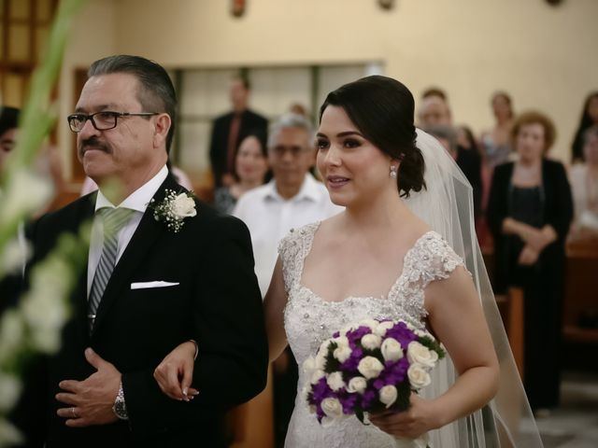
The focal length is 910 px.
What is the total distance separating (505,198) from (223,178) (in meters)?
3.87

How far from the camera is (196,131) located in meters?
15.9

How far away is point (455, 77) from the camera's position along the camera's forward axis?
44.4ft

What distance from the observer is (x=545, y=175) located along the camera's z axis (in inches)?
250

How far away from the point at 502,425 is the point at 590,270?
565cm

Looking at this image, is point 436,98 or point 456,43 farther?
point 456,43

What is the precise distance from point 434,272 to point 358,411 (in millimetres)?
534

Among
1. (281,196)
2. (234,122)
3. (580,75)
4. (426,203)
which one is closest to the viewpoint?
(426,203)

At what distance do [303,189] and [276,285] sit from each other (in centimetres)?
255

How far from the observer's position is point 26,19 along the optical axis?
1423cm

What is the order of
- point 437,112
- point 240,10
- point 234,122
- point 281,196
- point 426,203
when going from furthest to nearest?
point 240,10 > point 234,122 > point 437,112 > point 281,196 > point 426,203

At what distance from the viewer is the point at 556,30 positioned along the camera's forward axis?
12.8 m

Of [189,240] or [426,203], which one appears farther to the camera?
[426,203]

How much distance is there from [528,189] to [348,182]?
166 inches

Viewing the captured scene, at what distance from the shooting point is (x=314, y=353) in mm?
2479

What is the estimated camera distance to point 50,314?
0.82m

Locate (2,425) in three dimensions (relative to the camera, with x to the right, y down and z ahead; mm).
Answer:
(-279, 190, 860)

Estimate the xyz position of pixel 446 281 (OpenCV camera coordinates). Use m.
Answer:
(0.39, 0.15, 2.40)

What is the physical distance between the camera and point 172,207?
2316 mm

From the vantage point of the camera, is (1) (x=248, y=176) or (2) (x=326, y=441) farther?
(1) (x=248, y=176)

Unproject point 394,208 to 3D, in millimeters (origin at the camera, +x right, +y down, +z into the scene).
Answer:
(268, -43, 2551)

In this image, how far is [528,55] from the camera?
42.8 ft

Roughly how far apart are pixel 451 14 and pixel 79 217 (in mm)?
11951
